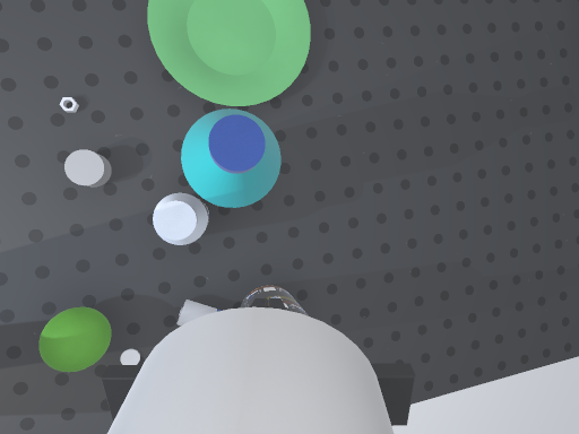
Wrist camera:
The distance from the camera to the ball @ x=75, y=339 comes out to 29.0 centimetres.
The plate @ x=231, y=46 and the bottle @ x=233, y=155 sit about 23.5 centimetres from each other.
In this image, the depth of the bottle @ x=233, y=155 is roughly 17.9 centimetres.
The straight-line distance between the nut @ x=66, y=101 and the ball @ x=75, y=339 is 22.3 centimetres.
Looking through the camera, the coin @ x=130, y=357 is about 34.9 centimetres away.
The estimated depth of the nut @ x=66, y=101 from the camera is 32.7 centimetres.
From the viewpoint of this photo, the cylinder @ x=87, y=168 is 31.6 centimetres away.
